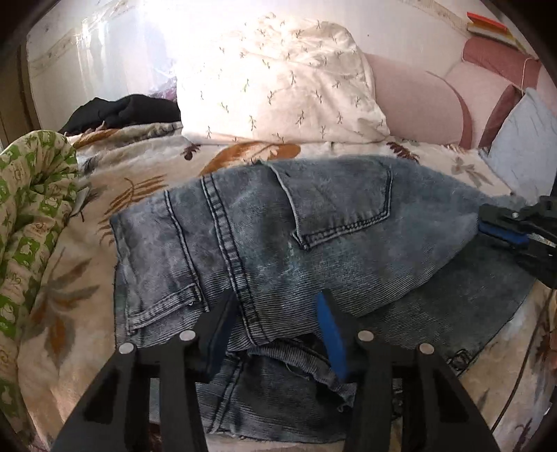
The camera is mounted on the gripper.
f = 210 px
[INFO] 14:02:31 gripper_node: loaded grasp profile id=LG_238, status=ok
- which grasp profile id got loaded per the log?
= The log shows grasp profile LG_238 was loaded.
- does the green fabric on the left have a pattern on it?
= yes, it's patterned
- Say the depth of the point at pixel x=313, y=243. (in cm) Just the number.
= 13.4
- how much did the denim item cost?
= can't tell from a photo
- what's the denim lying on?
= a light bedspread with a brown leaf print
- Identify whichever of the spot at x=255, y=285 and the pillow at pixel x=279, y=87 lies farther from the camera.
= pillow at pixel x=279, y=87
